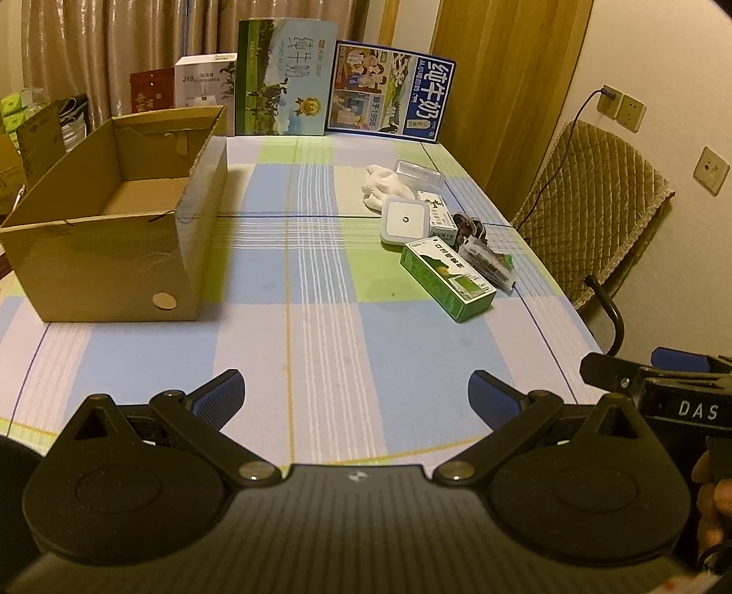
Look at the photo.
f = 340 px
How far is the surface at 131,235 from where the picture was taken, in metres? 0.230 m
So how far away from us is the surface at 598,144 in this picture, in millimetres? 704 mm
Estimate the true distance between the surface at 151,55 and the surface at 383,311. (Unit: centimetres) 165.3 cm
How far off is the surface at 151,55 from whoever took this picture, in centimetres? 108.1 cm
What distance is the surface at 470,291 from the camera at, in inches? 14.3 in
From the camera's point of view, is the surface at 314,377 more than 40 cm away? nope
